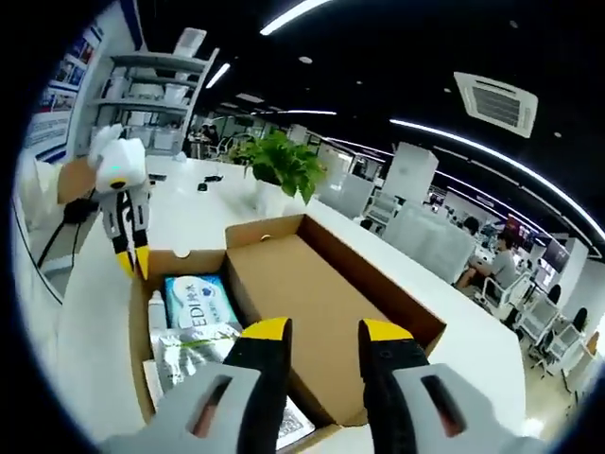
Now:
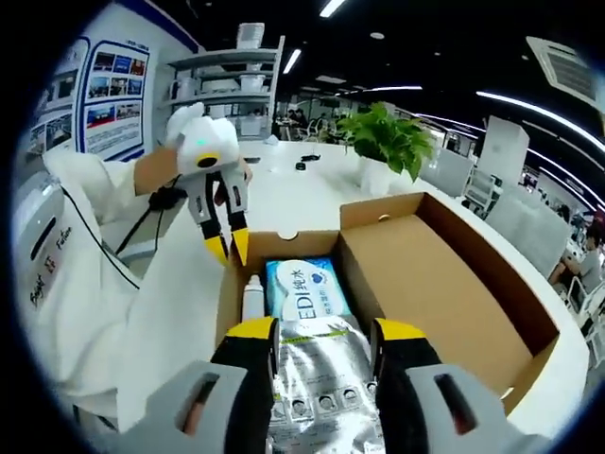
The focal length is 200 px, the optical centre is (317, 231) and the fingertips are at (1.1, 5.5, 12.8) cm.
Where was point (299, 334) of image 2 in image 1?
[195, 338]
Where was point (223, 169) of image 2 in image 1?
[131, 190]
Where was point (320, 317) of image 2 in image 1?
[211, 324]
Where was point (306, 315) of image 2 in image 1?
[199, 323]
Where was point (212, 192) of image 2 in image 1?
[121, 209]
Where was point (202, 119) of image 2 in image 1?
[118, 142]
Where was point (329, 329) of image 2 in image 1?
[219, 334]
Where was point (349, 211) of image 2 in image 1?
[233, 232]
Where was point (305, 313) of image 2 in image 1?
[198, 321]
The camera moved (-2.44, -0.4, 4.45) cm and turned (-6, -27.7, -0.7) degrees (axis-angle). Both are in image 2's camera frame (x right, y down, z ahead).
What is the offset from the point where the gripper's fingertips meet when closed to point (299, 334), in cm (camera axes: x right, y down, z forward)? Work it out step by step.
Same point in image 1: (195, 338)
Lens distortion: too large to triangulate
Depth ≈ 17.7 cm
Right of the camera ≈ -1.7 cm
Down from the camera ≈ 10.1 cm
From the fingertips = (right, down, depth) - fingertips = (-1.7, 10.1, 17.7) - (1.1, 5.5, 12.8) = (-2.8, 4.6, 4.9) cm
Would closing now pinch that exact spot? no
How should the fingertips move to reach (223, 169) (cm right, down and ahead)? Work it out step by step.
Same point in image 1: (131, 190)
Lens distortion: too large to triangulate
Depth ≈ 22.5 cm
Right of the camera ≈ -12.0 cm
Down from the camera ≈ -7.9 cm
From the fingertips = (right, down, depth) - fingertips = (-12.0, -7.9, 22.5) - (1.1, 5.5, 12.8) = (-13.1, -13.4, 9.7) cm
Would closing now pinch that exact spot? no
